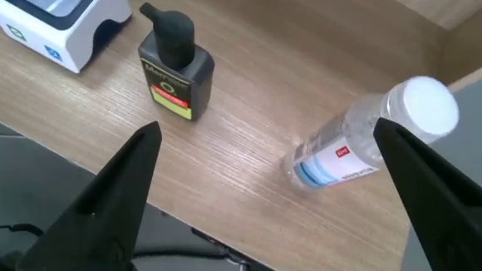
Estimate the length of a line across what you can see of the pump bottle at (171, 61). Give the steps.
Real span ≈ 7.0 cm
Edge pixels: (141, 60), (214, 63)
Span in pixels = √((214 - 141)² + (63 - 60)²) = 73 px
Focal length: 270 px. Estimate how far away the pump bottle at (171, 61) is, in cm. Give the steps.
Distance = focal length · real span / span in pixels = 270 · 7.0 / 73 = 25.9 cm
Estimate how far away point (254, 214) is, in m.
0.327
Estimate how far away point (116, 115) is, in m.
0.327
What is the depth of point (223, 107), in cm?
35.3
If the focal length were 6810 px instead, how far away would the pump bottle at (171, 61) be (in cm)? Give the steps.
Distance = focal length · real span / span in pixels = 6810 · 7.0 / 73 = 653.0 cm
